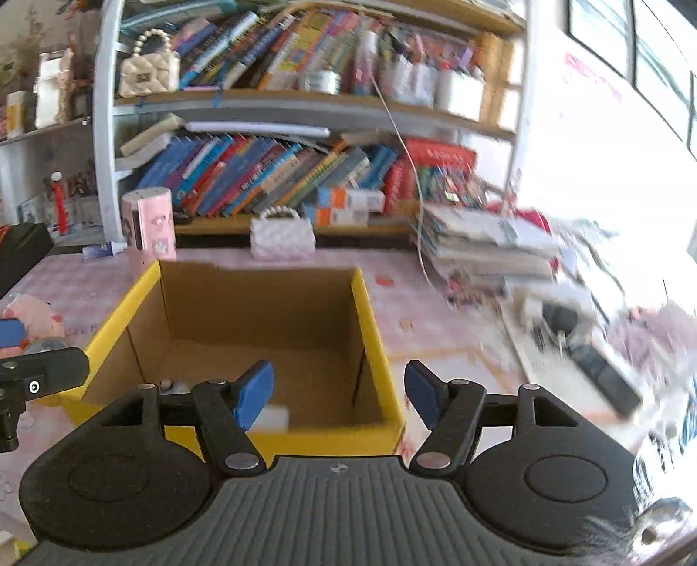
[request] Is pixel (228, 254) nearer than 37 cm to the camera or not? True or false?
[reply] False.
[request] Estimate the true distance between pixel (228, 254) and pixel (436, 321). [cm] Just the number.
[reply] 42.2
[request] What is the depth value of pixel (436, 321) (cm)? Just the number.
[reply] 50.2
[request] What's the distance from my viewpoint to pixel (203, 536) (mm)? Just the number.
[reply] 36
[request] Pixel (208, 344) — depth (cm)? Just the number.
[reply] 39.9
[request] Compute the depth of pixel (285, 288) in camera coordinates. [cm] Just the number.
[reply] 36.8
